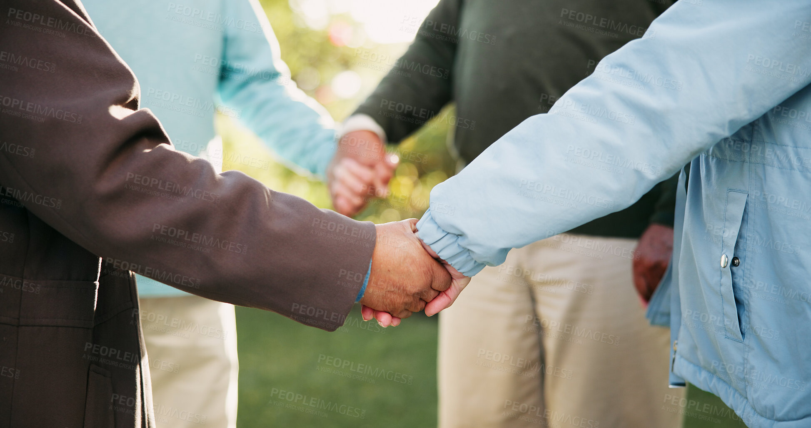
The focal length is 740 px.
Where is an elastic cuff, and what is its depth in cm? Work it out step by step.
Location: (447, 246)
Edge pixels: (419, 220), (477, 273)
Apparent size = √((477 - 419)² + (273 - 220)²) = 79 px
True size ≈ 8.5 cm
Distance from the camera = focal length · true size / apparent size = 740 · 8.5 / 79 = 79.6 cm
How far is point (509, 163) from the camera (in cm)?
74.2
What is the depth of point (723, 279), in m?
0.726
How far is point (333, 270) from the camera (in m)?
0.716
